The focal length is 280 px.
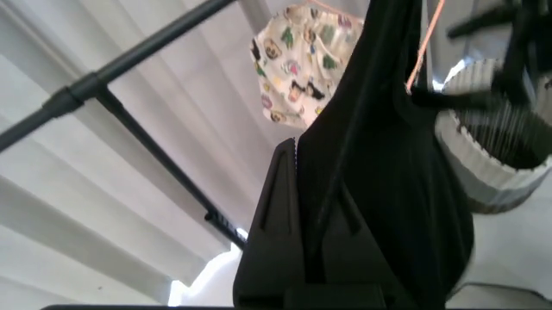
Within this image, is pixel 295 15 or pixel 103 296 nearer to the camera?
pixel 295 15

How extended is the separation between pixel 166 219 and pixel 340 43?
1.056m

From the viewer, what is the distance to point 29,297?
1129 mm

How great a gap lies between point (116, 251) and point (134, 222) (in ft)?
0.554

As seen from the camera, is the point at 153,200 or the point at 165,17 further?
the point at 153,200

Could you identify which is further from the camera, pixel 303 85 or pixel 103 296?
pixel 103 296

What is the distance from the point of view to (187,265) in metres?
1.487

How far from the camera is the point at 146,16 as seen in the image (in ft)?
2.605

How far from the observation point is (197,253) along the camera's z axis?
1.467m

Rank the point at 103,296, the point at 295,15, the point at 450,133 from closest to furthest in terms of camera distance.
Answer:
the point at 295,15 → the point at 450,133 → the point at 103,296

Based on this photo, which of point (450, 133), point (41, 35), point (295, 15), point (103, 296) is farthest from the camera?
point (103, 296)

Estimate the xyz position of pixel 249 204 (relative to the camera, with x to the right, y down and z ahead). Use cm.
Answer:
(-12.3, 24.3, 148.4)

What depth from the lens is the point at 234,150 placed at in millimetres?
1254

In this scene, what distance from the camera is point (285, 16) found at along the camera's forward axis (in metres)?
0.592

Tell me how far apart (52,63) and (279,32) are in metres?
0.651

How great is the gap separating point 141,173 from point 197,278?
705 mm

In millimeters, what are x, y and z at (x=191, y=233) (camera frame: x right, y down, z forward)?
(-403, 370, 1374)

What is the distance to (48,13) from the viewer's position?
2.315 feet

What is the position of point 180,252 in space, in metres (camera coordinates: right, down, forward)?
(-0.469, 0.478, 1.415)

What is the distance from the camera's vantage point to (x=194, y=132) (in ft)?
3.630

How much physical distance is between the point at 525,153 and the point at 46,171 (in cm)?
176.0

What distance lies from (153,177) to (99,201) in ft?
0.696

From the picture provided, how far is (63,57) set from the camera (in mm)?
780
